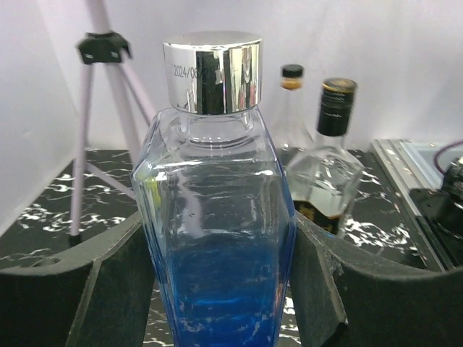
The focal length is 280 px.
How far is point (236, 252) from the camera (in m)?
0.10
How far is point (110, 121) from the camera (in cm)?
72.8
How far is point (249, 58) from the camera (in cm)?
8.7
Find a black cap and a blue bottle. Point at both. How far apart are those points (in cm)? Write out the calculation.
Black cap: at (291, 70), depth ≈ 35.7 cm
Blue bottle: at (214, 200), depth ≈ 9.2 cm
Offset in the image plane ≈ 16.6 cm
Depth offset = 35.7 − 9.2 = 26.5 cm
Straight-line distance = √(offset in the image plane² + depth offset²) = √(16.6² + 26.5²) = 31.3 cm
